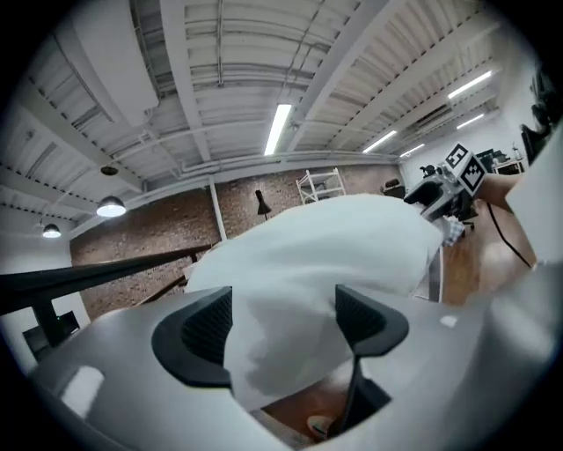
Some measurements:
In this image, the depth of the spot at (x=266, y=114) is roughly 205 cm.
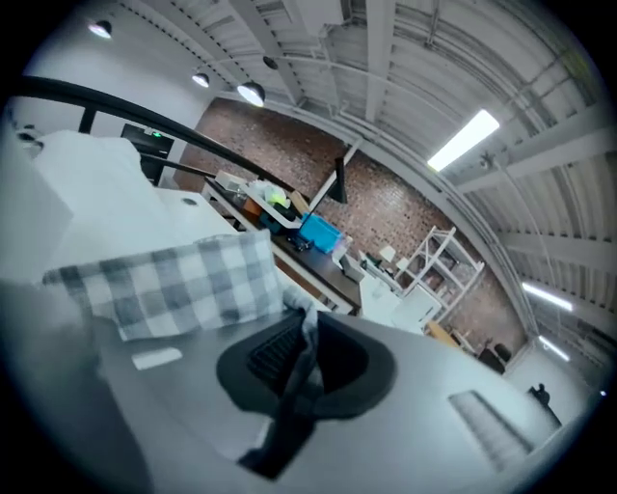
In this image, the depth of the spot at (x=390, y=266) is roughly 257 cm.
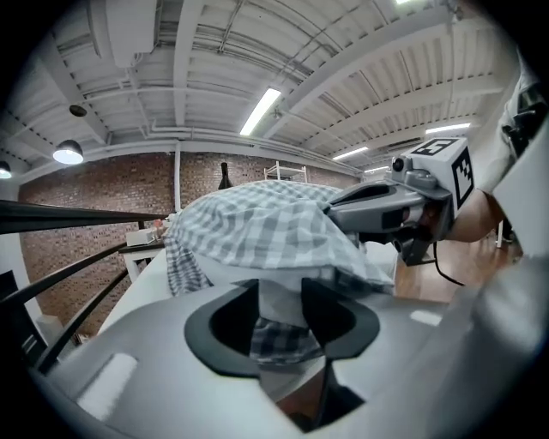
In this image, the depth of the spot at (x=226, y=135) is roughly 257 cm.
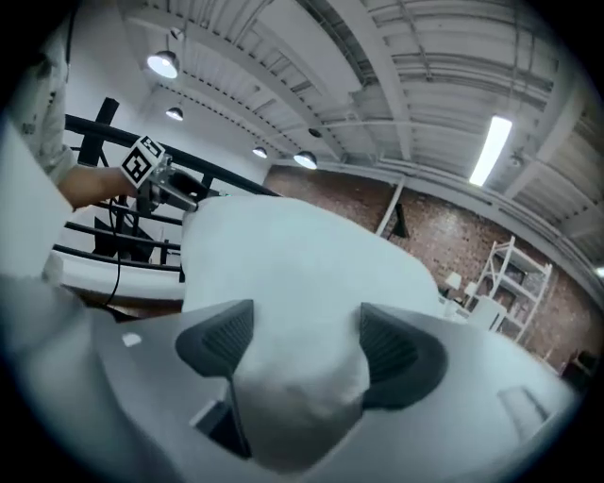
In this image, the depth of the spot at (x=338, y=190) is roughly 374 cm.
